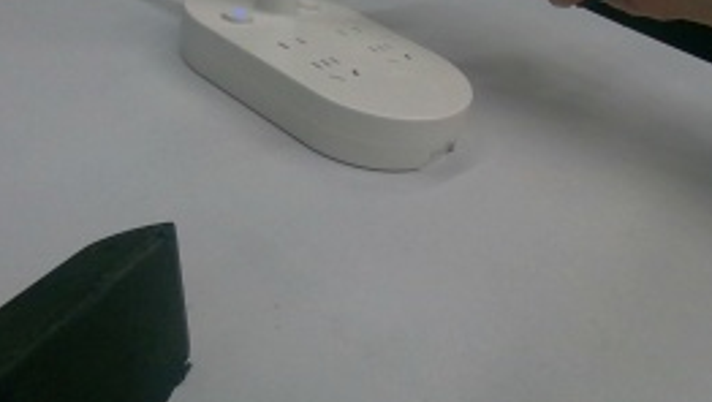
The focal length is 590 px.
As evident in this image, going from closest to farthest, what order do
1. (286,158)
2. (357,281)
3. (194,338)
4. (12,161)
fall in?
(194,338) → (357,281) → (12,161) → (286,158)

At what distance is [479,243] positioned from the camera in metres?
0.257

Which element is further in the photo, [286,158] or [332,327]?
[286,158]

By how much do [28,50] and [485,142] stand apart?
243 millimetres

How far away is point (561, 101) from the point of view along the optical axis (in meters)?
0.392

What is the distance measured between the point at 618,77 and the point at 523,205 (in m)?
0.228

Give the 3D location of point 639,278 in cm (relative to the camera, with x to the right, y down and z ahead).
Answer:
(13.0, 3.5, 25.7)

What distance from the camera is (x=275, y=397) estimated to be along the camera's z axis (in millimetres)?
181

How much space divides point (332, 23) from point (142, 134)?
128mm

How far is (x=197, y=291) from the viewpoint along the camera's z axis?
0.209 meters

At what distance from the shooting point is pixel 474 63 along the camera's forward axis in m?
0.412

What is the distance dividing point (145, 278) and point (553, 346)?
178mm

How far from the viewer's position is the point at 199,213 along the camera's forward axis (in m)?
0.241

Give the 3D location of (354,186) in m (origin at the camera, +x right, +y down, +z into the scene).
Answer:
(0.000, -0.007, 0.273)

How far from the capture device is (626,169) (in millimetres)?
334

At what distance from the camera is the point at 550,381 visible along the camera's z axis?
7.97 inches

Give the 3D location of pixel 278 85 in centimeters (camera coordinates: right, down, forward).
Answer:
(-3.6, -5.5, 28.8)

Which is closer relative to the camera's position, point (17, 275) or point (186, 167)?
point (17, 275)

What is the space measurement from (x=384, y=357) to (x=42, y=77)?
8.59 inches

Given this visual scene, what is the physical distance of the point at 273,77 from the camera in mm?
289

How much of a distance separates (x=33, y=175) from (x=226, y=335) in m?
0.109

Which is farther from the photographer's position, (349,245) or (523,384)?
(349,245)

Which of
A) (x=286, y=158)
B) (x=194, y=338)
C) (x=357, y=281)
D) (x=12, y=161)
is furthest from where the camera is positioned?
(x=286, y=158)
